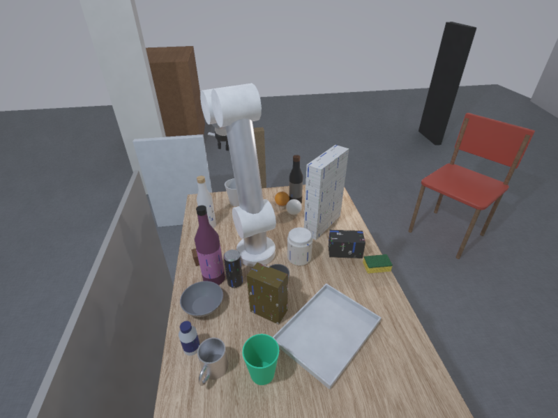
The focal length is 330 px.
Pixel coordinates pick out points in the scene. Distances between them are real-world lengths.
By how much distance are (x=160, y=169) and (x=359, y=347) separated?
75.44 inches

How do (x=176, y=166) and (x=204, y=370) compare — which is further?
(x=176, y=166)

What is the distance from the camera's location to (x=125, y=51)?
2.330 meters

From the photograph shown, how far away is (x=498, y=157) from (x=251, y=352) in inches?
86.53

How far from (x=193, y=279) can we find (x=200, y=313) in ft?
0.510

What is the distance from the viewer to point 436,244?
2.447 m

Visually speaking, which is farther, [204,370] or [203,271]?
[203,271]

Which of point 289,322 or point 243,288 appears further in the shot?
point 243,288

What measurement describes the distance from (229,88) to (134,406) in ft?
3.735

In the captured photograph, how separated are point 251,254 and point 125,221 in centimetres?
50.4

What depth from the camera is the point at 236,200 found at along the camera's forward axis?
1.463 m

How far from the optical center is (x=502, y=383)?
64.25 inches

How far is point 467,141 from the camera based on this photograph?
2343 millimetres

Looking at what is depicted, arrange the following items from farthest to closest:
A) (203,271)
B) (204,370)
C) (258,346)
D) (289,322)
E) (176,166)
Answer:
(176,166) → (203,271) → (289,322) → (258,346) → (204,370)

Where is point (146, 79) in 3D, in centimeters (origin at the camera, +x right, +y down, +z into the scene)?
(-99.1, -97.0, 245.6)

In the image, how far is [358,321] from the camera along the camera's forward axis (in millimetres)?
993

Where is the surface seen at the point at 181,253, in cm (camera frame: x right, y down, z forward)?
(-36.8, 16.7, 124.4)

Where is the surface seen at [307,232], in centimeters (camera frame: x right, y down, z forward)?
(9.9, 8.2, 116.0)

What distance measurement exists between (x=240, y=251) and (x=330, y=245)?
0.325 meters

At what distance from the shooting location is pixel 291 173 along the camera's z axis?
1405 mm

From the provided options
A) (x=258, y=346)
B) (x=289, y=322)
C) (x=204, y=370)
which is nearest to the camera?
(x=204, y=370)

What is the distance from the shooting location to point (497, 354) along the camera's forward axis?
1.752m

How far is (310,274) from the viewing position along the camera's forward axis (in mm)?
1152
